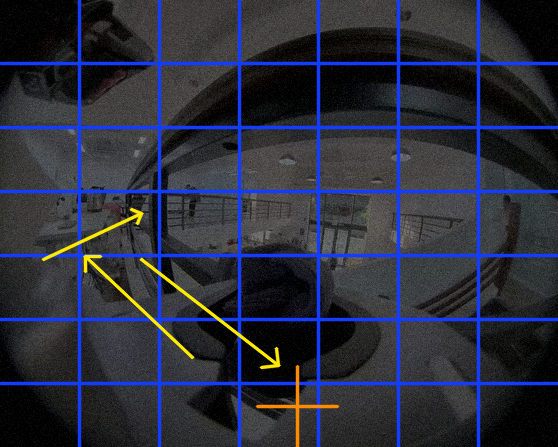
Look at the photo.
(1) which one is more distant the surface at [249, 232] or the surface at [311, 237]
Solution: Farther: the surface at [311, 237]
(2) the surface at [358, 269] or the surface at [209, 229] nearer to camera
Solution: It's the surface at [358, 269].
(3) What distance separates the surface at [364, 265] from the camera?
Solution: I'd estimate 0.99 metres.
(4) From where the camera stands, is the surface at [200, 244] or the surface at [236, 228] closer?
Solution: the surface at [200, 244]
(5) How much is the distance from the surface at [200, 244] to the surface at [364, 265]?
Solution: Around 2.67 metres, point to point.
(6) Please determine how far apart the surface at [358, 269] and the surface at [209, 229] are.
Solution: It comes to 2.66 metres.
